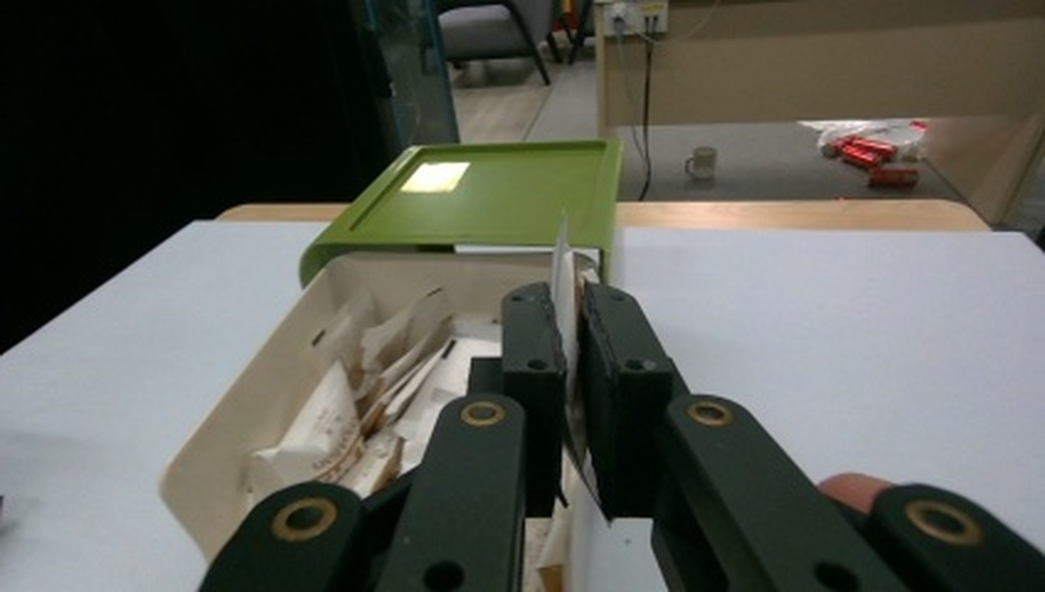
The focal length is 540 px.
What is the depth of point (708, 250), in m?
0.44
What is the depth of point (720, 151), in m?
2.14
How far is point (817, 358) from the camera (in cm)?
32.9
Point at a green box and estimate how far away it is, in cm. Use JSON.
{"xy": [462, 193], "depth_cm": 28.2}
